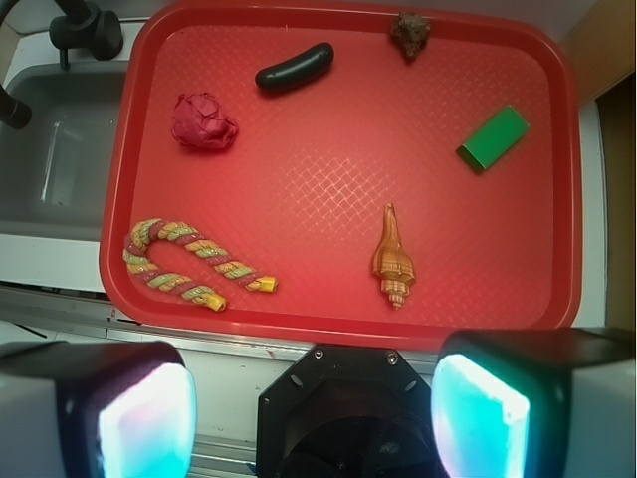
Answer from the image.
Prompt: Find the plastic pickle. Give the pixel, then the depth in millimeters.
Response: (295, 67), 277 millimetres

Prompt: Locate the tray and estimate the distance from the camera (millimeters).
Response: (329, 289), 279 millimetres

